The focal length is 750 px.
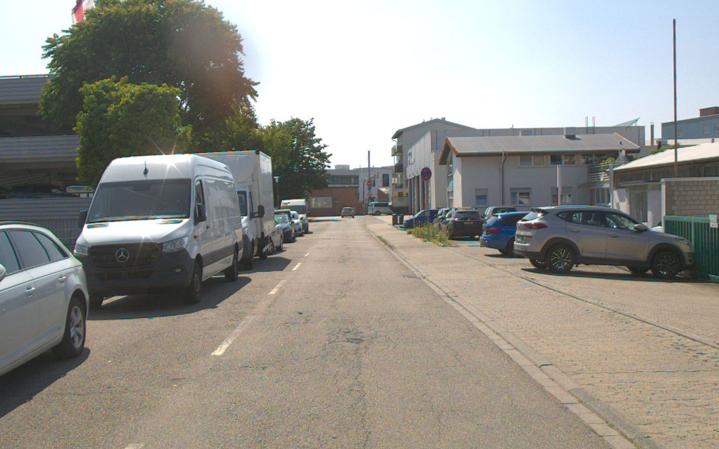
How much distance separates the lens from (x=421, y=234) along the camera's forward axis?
37321 mm

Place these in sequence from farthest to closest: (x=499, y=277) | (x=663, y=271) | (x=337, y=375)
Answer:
(x=663, y=271), (x=499, y=277), (x=337, y=375)

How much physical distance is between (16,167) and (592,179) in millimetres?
39637

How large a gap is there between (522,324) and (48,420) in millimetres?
6462

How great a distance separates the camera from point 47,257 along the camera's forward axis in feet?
26.9

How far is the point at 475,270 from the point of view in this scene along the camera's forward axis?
19750mm

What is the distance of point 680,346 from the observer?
28.2 feet

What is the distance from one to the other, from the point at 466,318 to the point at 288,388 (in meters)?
4.85

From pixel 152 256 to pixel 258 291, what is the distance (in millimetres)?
4095

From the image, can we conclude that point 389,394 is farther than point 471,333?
No

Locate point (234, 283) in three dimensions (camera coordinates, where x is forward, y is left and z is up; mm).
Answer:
(17091, 2853, -1283)

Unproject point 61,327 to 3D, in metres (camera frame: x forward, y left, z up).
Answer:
(7.55, 2.99, -0.99)

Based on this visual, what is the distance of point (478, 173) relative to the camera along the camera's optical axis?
5714 centimetres

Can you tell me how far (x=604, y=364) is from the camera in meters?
7.79

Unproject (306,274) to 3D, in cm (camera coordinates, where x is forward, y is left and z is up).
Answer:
(1935, 136, -124)

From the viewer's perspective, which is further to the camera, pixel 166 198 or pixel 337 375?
pixel 166 198

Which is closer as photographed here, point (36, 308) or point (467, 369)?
point (36, 308)

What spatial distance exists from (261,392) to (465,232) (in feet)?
101

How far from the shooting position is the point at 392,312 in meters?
12.3

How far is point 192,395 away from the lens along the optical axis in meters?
6.88

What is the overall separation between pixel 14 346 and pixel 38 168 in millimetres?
41304

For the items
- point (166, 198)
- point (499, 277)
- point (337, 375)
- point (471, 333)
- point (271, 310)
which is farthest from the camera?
point (499, 277)

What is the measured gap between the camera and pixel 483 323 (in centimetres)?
1094
